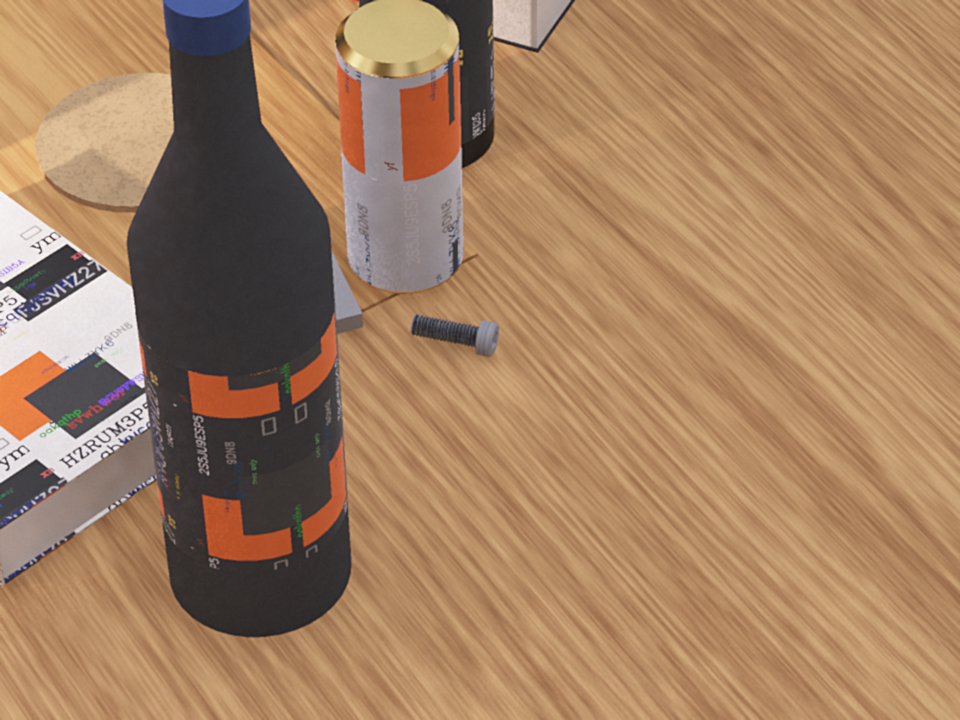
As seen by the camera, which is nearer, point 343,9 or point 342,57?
point 342,57

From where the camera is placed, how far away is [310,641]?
1230mm

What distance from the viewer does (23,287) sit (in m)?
1.331

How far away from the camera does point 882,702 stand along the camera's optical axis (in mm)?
1204

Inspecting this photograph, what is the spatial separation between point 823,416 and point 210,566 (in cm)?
28.6

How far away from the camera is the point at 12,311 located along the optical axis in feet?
4.331

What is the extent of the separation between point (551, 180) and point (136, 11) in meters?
0.244

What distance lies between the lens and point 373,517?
1.278 m

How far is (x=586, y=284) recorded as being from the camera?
54.28 inches

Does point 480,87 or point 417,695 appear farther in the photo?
point 480,87

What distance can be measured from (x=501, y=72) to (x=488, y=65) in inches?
3.14

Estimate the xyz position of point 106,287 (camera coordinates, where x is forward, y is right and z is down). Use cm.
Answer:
(133.0, -16.4, -3.2)

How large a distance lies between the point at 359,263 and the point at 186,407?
0.780ft

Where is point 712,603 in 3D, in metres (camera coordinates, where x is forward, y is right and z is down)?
(1.242, 0.095, 0.100)

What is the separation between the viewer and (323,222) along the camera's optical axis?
112.5 centimetres

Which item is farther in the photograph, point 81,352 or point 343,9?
point 343,9

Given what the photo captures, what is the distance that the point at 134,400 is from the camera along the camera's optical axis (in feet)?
4.200

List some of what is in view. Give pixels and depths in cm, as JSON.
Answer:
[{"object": "bolt", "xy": [458, 333], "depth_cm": 134.2}]
